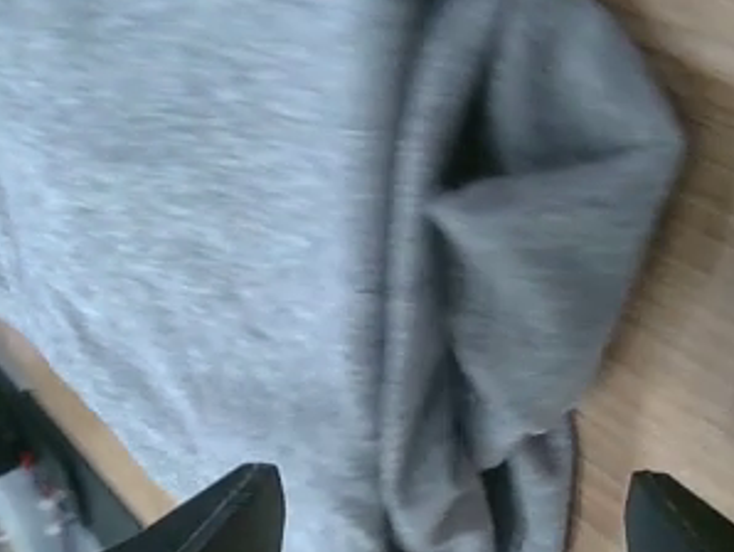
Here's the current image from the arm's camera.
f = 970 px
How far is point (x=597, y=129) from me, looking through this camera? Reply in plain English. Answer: Roughly 13.8 centimetres.
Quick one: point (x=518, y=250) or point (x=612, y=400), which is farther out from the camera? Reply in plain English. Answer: Point (x=612, y=400), by depth.
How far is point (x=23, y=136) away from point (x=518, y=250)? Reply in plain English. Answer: I'd say 13.3 centimetres.
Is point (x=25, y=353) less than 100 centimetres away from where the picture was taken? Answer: Yes.
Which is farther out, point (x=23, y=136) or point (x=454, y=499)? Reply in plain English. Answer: Point (x=23, y=136) is further.
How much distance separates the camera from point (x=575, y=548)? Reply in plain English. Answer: Somewhere near 20.2 centimetres.
